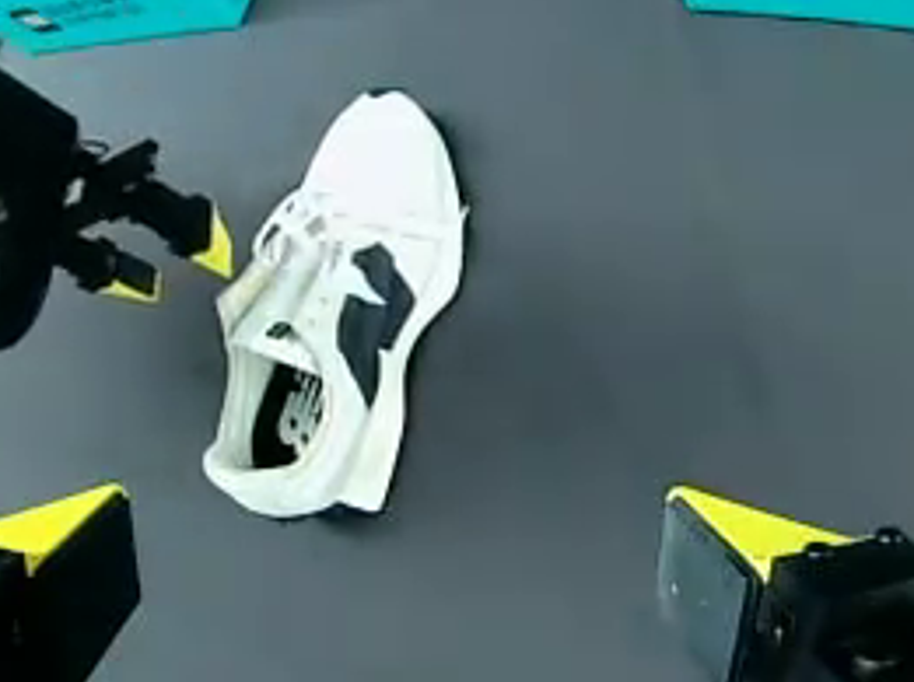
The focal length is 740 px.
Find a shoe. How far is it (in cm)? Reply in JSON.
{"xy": [334, 299], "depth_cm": 42.4}
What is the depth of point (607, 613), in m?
0.38
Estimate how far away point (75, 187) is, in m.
0.32
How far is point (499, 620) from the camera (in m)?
0.41
